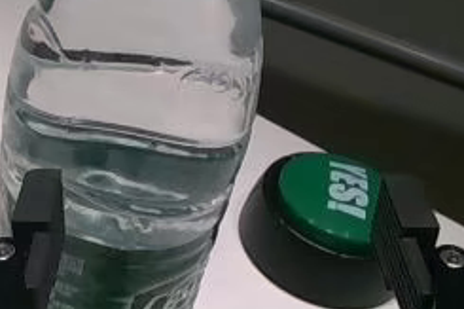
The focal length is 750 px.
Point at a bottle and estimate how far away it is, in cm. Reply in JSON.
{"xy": [139, 50], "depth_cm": 15.7}
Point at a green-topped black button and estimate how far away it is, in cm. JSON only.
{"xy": [307, 224], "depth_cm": 33.7}
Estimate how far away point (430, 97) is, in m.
0.895
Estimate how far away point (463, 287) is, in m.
0.141
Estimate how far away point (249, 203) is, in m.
0.369
